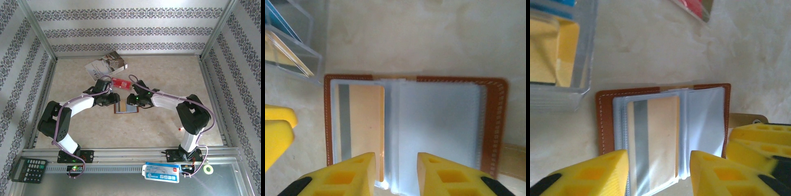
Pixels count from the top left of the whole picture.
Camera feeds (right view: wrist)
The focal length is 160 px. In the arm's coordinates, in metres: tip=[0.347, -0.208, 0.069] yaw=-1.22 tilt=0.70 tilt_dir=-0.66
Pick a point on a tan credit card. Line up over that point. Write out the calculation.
Tan credit card: pixel (657, 138)
Where the gripper would land: (627, 137)
Gap right in the picture ≈ 0.028 m
Gap up in the picture ≈ -0.007 m
Picture right, in the arm's axes = (cos(yaw), sin(yaw)) = (cos(-1.22), sin(-1.22)) = (0.344, -0.939)
Picture up, in the arm's axes = (-sin(yaw), cos(yaw)) = (0.939, 0.344)
Move = gap right · picture right + gap up · picture up = 0.028 · (0.344, -0.939) + (-0.007) · (0.939, 0.344) = (0.003, -0.029) m
New position = tip + move = (0.347, -0.208) + (0.003, -0.029) = (0.350, -0.237) m
Length of the move = √(0.003² + (-0.029)²) = 0.029 m
Lined up before the move (within 0.02 m)? 0.029 ≥ 0.02, so no
